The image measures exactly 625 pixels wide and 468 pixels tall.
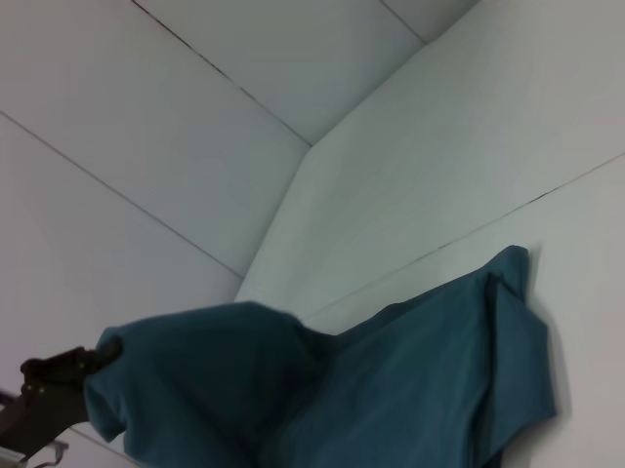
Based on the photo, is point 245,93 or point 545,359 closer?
point 545,359

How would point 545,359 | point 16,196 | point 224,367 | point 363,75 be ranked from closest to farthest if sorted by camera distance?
1. point 545,359
2. point 224,367
3. point 16,196
4. point 363,75

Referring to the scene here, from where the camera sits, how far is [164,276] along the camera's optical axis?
3.533 feet

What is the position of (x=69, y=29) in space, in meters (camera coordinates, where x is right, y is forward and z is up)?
(-0.457, 1.100, 0.382)

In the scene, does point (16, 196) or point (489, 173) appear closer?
point (489, 173)

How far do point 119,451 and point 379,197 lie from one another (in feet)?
1.903

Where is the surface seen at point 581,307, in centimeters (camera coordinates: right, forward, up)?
(17.0, 38.5, -4.6)

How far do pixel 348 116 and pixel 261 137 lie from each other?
195mm

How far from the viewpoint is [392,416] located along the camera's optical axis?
1.490 ft

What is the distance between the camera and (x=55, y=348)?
94.1cm

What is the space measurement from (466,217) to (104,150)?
75.2cm

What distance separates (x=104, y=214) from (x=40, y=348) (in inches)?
9.91

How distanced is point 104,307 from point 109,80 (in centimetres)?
43.4

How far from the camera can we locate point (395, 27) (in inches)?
41.61

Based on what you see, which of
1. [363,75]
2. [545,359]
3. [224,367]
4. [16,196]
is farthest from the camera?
[363,75]

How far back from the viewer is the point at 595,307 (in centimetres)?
37.6

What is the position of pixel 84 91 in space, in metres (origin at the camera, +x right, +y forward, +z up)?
(-0.428, 1.094, 0.267)

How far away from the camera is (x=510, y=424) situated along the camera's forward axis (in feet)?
1.202

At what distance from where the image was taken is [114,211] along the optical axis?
1065 mm

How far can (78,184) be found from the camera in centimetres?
104.5

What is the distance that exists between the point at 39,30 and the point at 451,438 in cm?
102.8

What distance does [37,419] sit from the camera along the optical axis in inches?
20.25

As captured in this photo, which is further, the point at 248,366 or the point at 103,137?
the point at 103,137
